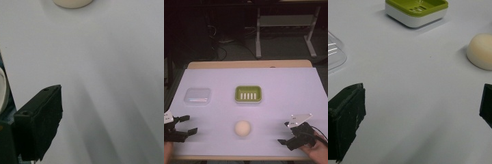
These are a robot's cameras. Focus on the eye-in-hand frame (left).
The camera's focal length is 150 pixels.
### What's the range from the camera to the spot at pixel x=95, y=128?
12.5 cm

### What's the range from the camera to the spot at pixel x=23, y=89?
15.2 cm

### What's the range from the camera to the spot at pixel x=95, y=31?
16.8 cm

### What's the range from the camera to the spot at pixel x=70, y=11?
18.7 cm

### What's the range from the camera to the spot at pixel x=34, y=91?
15.0 cm

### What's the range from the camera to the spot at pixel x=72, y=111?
13.5 cm

